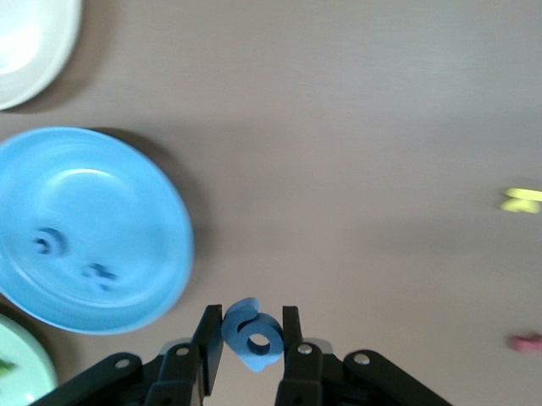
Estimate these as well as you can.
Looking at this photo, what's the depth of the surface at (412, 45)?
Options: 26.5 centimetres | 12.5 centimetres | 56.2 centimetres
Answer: 26.5 centimetres
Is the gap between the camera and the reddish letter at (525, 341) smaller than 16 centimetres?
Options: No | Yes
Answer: No
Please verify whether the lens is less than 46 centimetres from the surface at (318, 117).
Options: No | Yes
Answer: Yes
